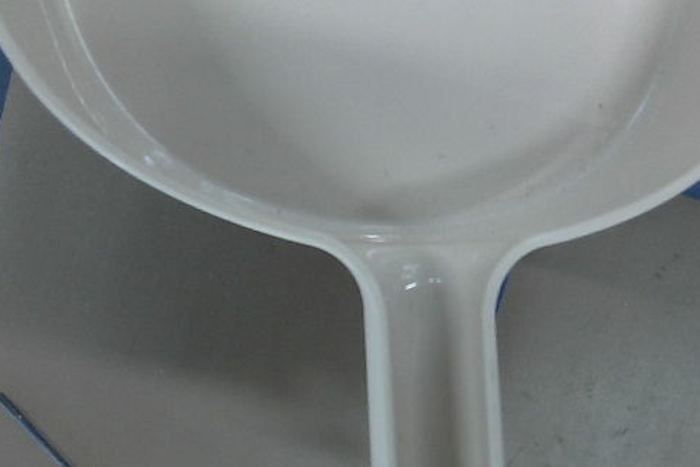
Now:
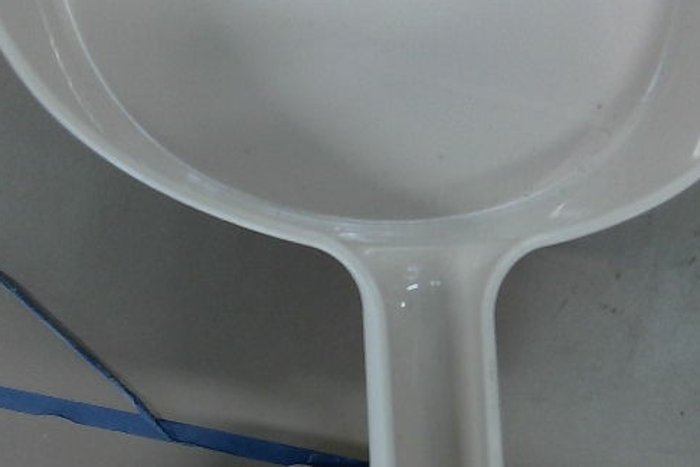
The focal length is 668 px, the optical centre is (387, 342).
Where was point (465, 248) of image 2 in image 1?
moved
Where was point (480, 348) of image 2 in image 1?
moved
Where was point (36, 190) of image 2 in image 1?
[49, 331]
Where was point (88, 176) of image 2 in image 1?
[97, 322]
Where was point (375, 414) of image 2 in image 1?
moved
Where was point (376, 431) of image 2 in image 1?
moved
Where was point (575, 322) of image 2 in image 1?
out of view
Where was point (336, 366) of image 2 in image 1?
out of view
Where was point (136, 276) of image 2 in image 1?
[131, 411]
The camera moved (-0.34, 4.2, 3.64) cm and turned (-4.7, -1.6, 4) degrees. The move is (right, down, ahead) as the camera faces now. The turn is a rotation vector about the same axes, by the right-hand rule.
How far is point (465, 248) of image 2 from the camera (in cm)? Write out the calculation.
Same point in image 1: it moved, so can't triangulate
Depth by eye ≈ 15.7 cm
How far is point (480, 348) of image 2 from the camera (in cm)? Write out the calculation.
Same point in image 1: it moved, so can't triangulate
Depth by eye ≈ 15.3 cm
